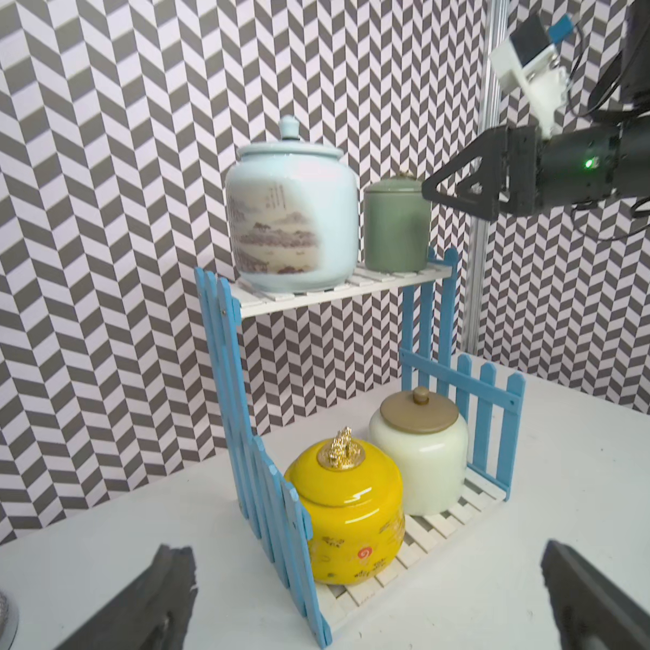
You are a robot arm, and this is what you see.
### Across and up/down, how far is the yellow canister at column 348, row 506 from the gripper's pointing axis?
0.002 meters left / 0.194 meters down

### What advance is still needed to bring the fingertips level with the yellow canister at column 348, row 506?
0.184 meters

